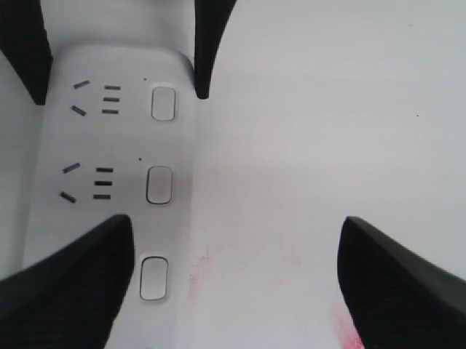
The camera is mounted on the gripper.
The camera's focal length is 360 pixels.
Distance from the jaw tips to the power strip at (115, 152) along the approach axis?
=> About 2.4in along the axis.
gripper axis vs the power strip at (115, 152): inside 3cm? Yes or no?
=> no
